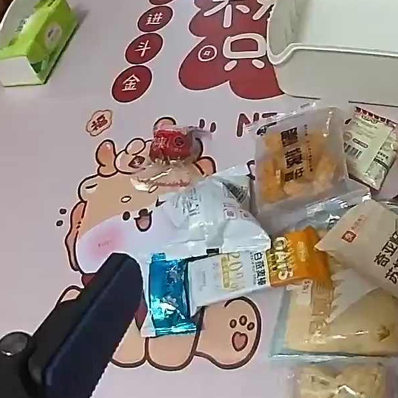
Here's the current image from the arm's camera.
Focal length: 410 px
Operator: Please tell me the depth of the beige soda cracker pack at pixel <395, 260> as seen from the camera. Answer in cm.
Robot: About 28.4 centimeters.
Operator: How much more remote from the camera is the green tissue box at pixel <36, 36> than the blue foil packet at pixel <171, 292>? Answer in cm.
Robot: About 17.1 centimeters.
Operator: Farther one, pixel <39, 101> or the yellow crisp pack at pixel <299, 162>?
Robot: Pixel <39, 101>.
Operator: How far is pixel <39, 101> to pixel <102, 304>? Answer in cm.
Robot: About 50.9 centimeters.
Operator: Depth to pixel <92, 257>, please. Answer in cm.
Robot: About 40.4 centimeters.
